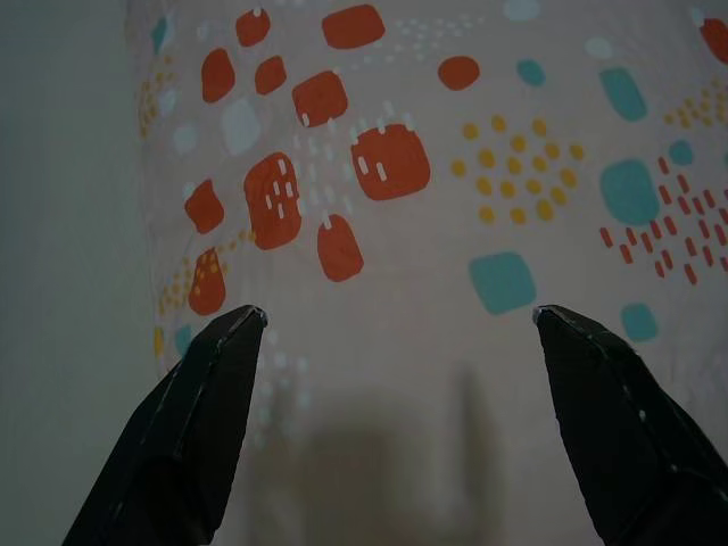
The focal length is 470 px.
Of the surface at <704, 72> and the surface at <334, 403>, the camera is closer to the surface at <334, 403>.
When the surface at <604, 305> and the surface at <619, 346> are compared by camera distance, the farther is the surface at <604, 305>.
The straight-line distance between the surface at <704, 72> and the surface at <619, 346> is 23 cm.
The range from the camera to the surface at <172, 137> is 27 cm.
The distance from the surface at <334, 403> to the surface at <288, 178> is 11 cm.
